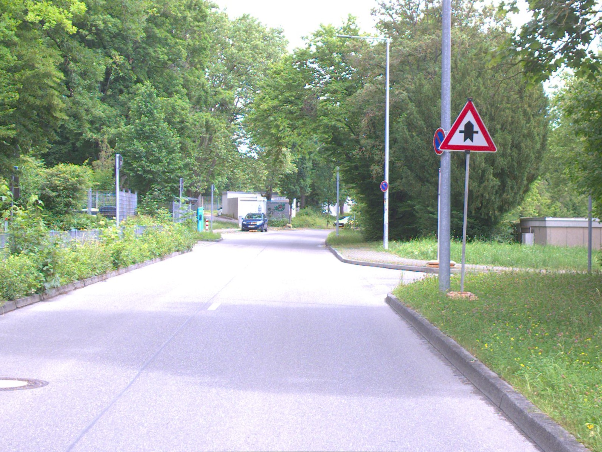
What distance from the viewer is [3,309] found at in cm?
1703

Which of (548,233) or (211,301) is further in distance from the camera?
(548,233)

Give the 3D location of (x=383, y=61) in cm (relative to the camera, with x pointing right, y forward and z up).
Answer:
(371, 5799, 736)

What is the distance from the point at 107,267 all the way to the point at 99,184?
35.8 meters

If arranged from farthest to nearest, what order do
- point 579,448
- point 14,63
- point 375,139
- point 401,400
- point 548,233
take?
1. point 375,139
2. point 548,233
3. point 14,63
4. point 401,400
5. point 579,448

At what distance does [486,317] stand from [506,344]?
94.9 inches

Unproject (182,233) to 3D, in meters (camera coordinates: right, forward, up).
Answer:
(-3.79, 41.32, -0.23)

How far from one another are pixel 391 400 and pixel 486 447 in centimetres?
196

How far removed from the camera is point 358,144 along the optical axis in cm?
6445

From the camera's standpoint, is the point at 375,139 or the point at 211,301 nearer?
the point at 211,301

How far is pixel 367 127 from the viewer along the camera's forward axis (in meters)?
60.3

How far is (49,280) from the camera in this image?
20297 millimetres

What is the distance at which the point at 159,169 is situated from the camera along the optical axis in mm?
73486

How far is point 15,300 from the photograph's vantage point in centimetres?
1815

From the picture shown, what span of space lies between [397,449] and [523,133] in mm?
44154

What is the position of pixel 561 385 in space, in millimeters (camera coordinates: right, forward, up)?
(1896, 9399, -1152)

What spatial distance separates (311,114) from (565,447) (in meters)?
55.3

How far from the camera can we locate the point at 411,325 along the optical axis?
17.4m

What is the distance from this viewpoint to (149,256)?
3231 centimetres

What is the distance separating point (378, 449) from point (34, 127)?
3642 centimetres

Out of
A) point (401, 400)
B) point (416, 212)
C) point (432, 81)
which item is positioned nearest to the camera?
point (401, 400)

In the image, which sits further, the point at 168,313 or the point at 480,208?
the point at 480,208

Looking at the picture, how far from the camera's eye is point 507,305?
17.4 meters
